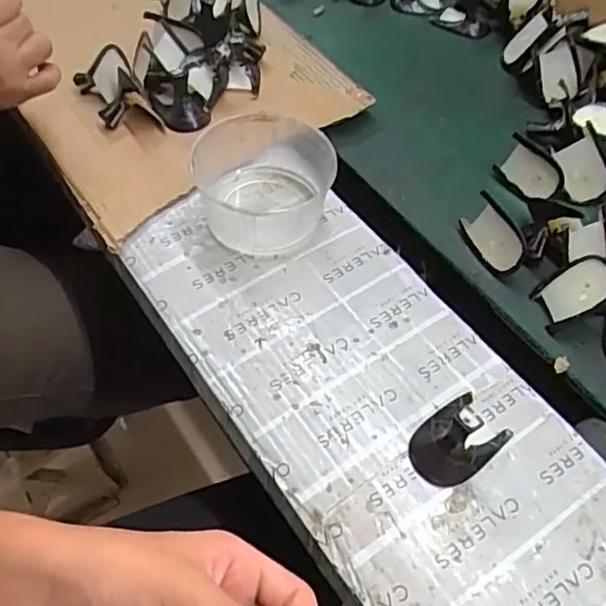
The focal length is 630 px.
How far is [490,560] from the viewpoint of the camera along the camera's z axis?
402 millimetres

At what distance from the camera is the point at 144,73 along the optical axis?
0.65m

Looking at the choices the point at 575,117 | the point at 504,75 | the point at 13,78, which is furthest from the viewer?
the point at 504,75

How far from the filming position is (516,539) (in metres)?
0.41

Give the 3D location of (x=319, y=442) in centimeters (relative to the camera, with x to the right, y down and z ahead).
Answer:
(1.2, 9.8, 44.4)

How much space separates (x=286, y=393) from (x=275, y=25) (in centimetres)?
47.4

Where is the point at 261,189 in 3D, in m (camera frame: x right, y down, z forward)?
(-0.038, -0.104, 0.579)

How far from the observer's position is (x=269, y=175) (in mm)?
584

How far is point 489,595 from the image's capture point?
0.39m

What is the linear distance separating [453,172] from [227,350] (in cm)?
30.6

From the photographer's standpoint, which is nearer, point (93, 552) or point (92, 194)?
point (93, 552)

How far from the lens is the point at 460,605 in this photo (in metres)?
0.39

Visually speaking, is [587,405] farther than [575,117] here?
No

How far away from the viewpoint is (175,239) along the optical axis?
544 millimetres

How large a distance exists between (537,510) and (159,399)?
0.47 m

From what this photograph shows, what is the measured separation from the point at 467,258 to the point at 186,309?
0.26m

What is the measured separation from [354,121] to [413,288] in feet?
0.78

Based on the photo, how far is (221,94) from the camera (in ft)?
2.15

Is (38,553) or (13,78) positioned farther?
(13,78)

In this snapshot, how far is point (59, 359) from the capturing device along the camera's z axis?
0.61 m

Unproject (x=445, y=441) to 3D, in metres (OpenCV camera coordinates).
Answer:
(0.097, 0.094, 0.427)

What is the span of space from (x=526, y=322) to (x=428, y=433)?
0.529 ft

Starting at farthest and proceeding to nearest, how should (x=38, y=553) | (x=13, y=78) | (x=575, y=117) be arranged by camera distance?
(x=575, y=117) → (x=13, y=78) → (x=38, y=553)
